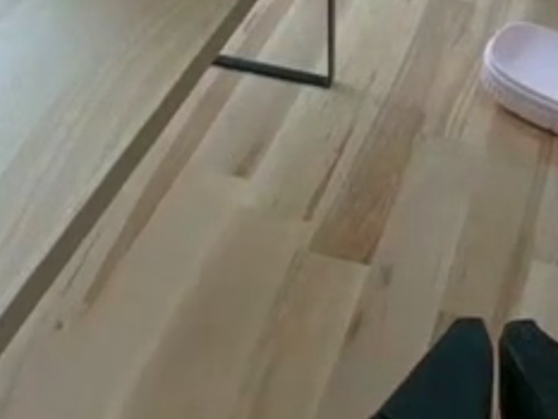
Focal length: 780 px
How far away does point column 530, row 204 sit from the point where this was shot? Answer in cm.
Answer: 46.2 cm
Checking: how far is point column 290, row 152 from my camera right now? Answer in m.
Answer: 0.509 m
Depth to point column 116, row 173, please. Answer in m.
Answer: 0.298 m
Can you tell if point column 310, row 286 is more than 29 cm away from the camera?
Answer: yes
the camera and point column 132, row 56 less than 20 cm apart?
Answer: no
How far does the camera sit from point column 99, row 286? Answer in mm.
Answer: 445 mm
